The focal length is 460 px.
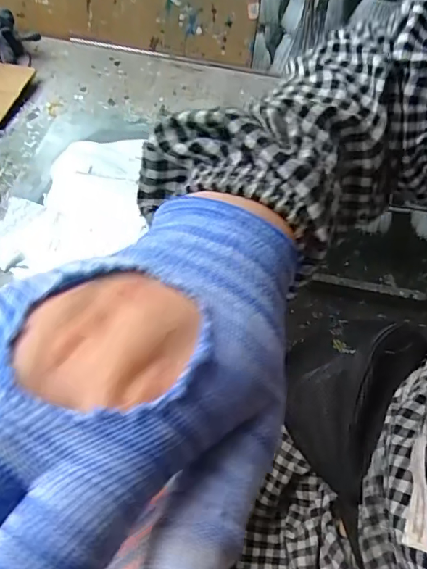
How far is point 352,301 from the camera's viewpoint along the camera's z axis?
129.7cm

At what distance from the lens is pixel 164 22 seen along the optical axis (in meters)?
0.70

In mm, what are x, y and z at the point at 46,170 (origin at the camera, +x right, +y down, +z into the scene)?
(-214, -145, 588)

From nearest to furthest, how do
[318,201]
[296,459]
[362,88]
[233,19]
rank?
[318,201] → [362,88] → [296,459] → [233,19]

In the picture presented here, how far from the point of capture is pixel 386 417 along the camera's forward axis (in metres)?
0.45

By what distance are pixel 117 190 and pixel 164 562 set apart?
51.8 cm

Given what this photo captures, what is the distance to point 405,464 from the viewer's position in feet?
1.06

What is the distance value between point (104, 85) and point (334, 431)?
1.895ft

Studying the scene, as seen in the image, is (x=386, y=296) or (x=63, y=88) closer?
(x=63, y=88)

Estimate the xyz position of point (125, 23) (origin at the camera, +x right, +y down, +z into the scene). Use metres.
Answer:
(-0.137, -0.401, 0.729)

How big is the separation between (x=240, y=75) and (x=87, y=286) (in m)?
0.68

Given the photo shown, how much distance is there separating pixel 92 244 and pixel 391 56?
0.37 m

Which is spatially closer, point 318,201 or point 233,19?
point 318,201

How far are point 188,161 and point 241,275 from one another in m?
0.09

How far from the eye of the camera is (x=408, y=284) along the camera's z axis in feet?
4.58

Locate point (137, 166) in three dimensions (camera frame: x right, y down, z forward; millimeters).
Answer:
(-101, -154, 609)

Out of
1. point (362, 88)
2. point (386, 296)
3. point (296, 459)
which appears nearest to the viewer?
point (362, 88)

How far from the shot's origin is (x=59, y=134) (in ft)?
2.07

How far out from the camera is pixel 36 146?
2.032 ft

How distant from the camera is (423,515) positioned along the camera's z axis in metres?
0.27

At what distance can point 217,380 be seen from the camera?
0.12 meters

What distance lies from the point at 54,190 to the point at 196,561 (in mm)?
531
